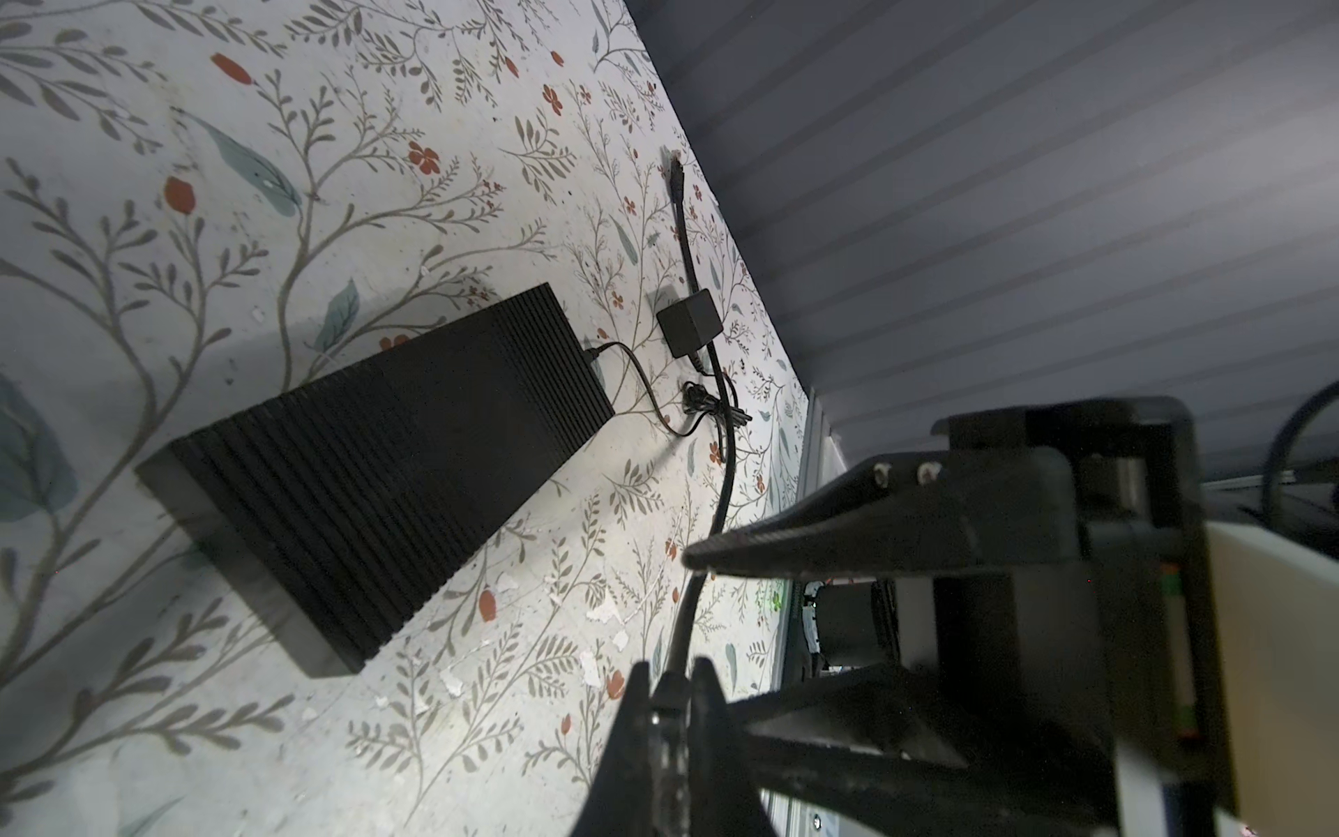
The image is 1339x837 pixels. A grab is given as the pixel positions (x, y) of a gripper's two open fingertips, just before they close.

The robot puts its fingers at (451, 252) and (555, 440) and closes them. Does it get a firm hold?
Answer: No

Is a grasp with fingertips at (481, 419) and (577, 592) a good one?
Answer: No

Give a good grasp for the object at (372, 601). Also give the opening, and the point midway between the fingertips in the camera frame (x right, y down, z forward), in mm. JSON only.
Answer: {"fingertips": [[372, 324], [506, 538]], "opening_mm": 87, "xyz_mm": [-84, 7, 174]}

